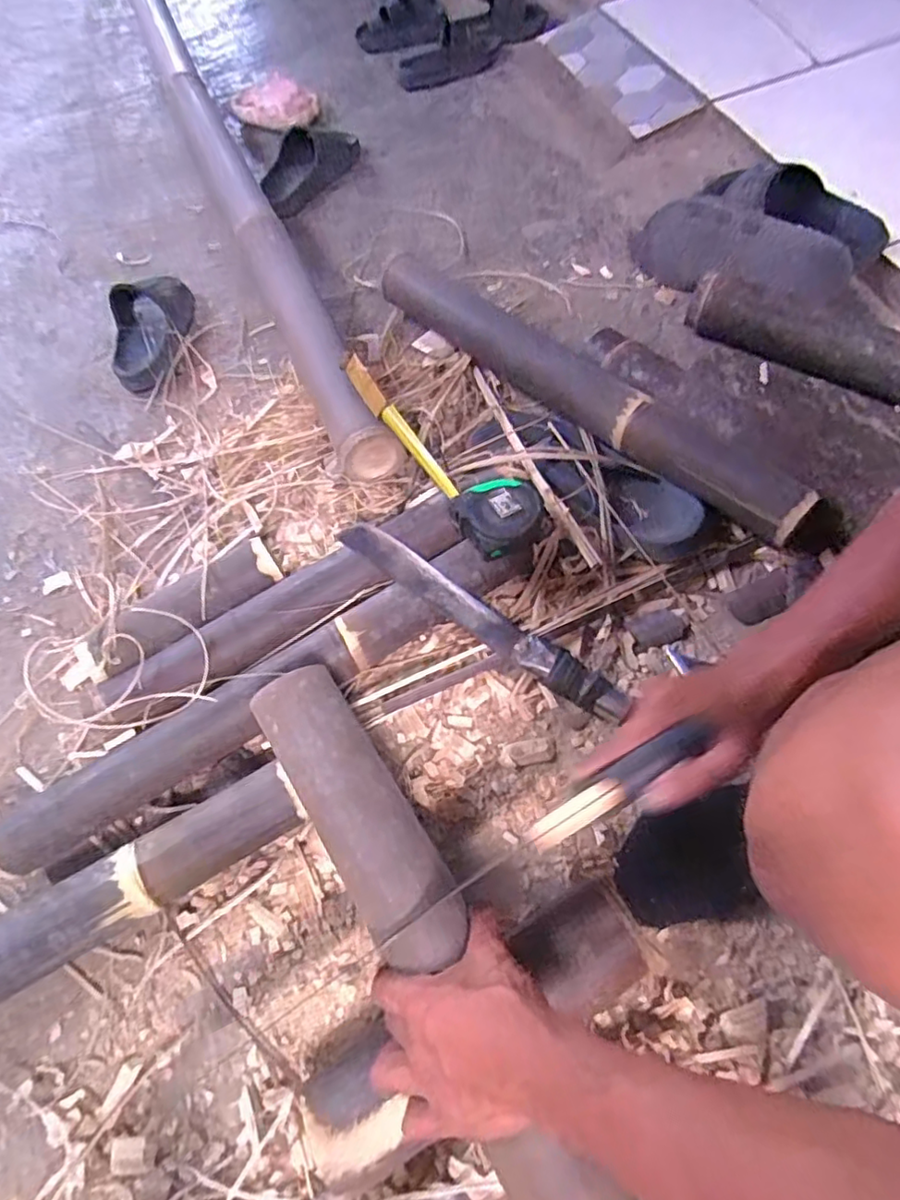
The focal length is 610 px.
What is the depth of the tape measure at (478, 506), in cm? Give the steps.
Endpoints: (353, 355), (528, 544)
Physical size ≈ 28.1 cm
Size in the image = sqrt((528 - 353)^2 + (544 - 355)^2) = 258 px
Depth = focal length * physical size / size in the image = 610 * 28.1 / 258 = 66.4 cm
